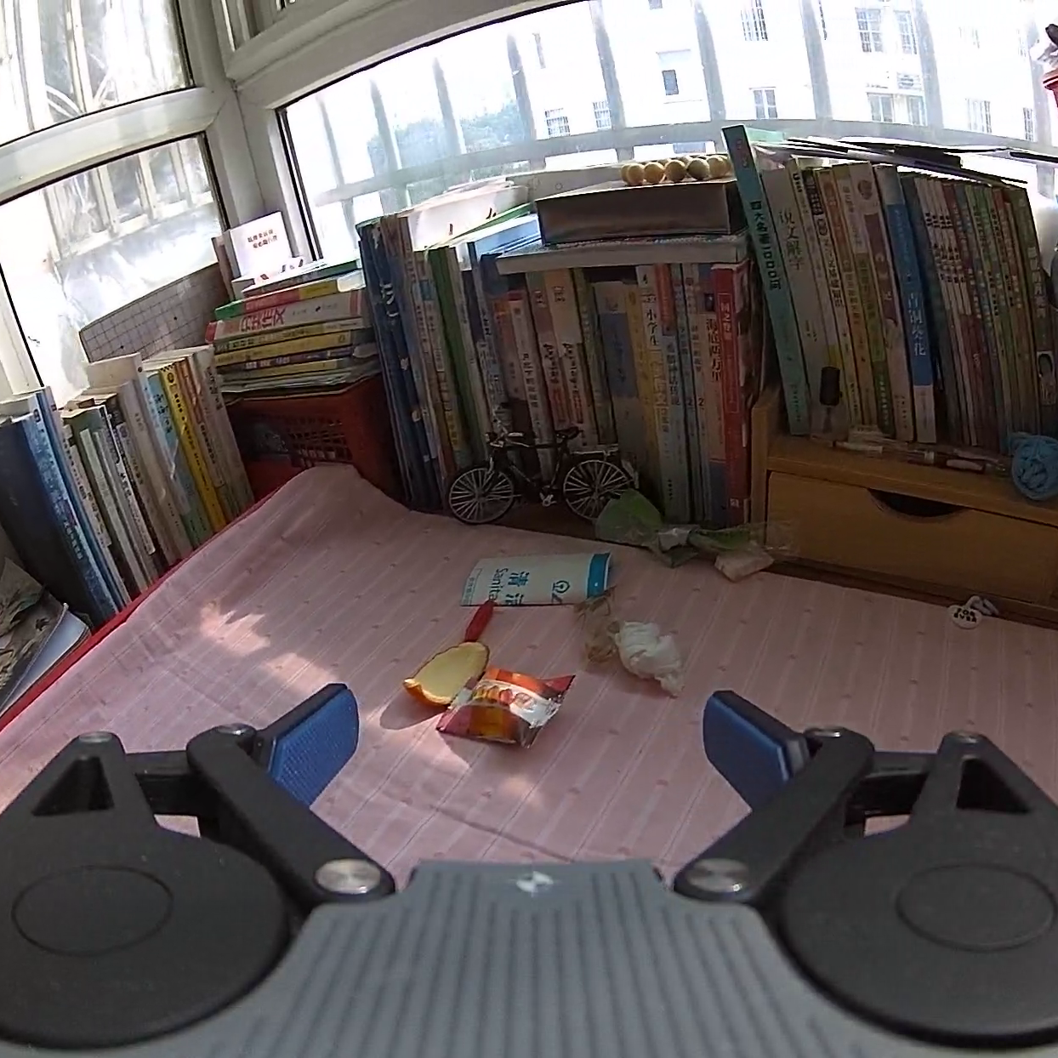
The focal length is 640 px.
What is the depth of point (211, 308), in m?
0.81
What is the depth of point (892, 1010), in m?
0.03
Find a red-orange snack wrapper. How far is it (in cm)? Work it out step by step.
Location: (508, 708)
Endpoints: (501, 741), (508, 671)
Apparent span = sqrt((508 - 501)^2 + (741 - 671)^2) = 70 px
Real span: about 4.5 cm
Depth = focal length * real span / apparent span = 640 * 4.5 / 70 = 41.1 cm
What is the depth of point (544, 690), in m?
0.38
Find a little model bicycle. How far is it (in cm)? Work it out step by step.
Location: (593, 477)
Endpoints: (456, 477), (634, 472)
Apparent span = sqrt((634 - 456)^2 + (477 - 472)^2) = 178 px
Real span: about 16.3 cm
Depth = focal length * real span / apparent span = 640 * 16.3 / 178 = 58.6 cm
